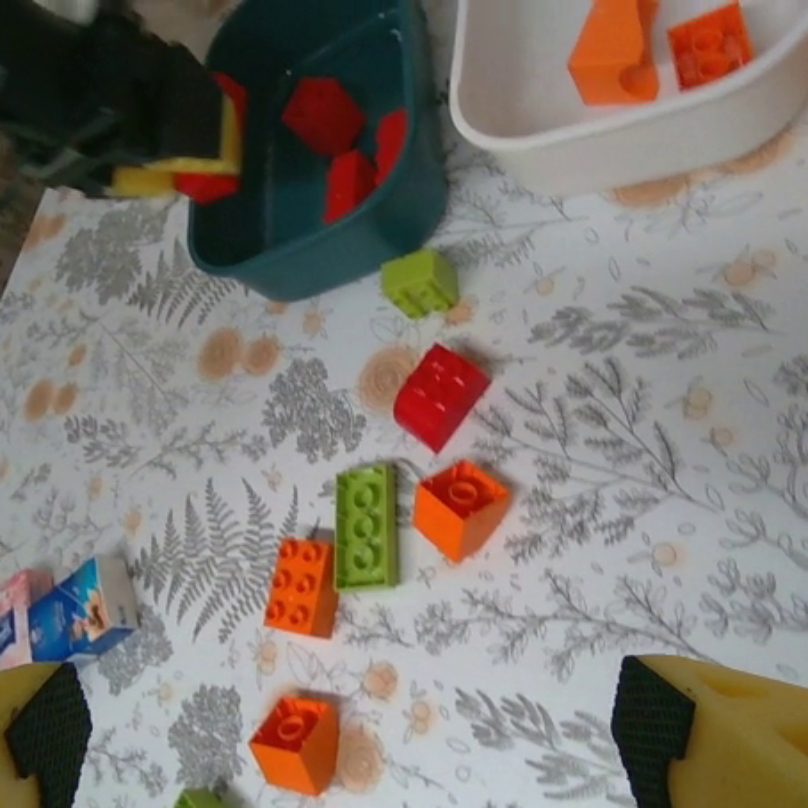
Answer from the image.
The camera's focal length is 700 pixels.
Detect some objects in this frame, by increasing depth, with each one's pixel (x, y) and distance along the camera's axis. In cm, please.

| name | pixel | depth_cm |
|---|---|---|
| orange toy brick | [296, 748] | 32.3 |
| orange toy brick | [460, 508] | 32.4 |
| orange toy brick | [705, 48] | 33.0 |
| orange toy brick | [609, 63] | 34.4 |
| green toy brick | [365, 547] | 35.6 |
| orange toy brick | [303, 598] | 35.7 |
| green toy brick | [420, 283] | 36.7 |
| blue and white box | [91, 611] | 43.3 |
| dark teal plastic bin | [269, 235] | 49.3 |

